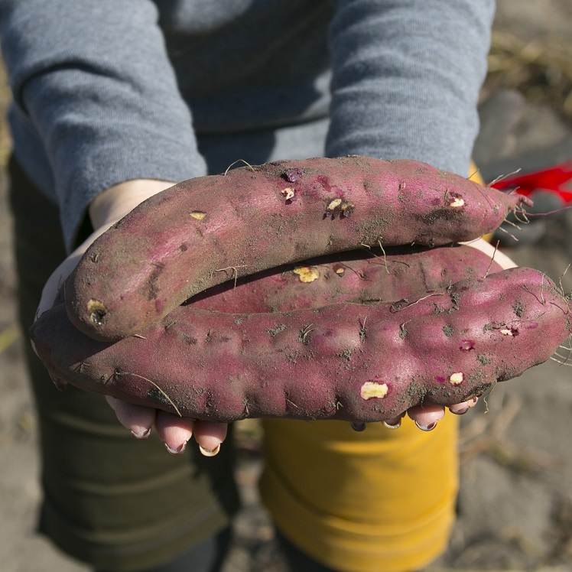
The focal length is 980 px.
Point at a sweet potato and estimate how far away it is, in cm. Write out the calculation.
Pixel: (322, 352)
Opposite edges: (50, 372), (567, 333)
Apparent span = sqrt((567 - 50)^2 + (372 - 333)^2) = 518 px
True span ≈ 25.0 cm
Depth = focal length * true span / apparent span = 980 * 25.0 / 518 = 47.3 cm
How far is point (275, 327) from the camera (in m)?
0.481
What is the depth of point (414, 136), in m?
0.527
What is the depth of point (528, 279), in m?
0.490
